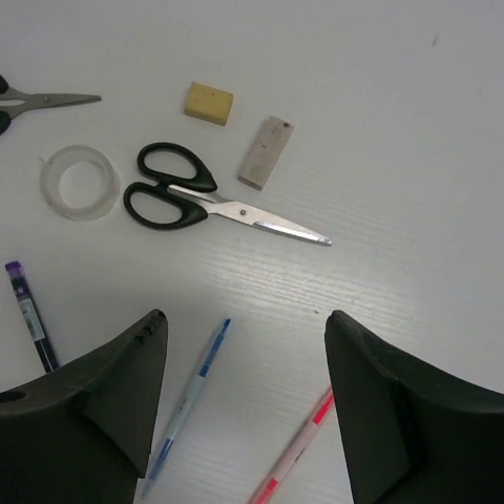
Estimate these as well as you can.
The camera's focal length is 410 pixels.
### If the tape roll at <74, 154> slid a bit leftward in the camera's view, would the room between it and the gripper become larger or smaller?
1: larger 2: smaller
1: larger

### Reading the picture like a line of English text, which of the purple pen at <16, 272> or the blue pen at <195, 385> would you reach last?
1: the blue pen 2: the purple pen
1: the blue pen

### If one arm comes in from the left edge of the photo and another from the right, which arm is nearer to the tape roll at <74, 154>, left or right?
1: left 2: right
1: left

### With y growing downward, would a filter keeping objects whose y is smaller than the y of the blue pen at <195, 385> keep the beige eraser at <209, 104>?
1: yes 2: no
1: yes

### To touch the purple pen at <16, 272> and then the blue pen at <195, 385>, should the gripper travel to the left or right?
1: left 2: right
2: right

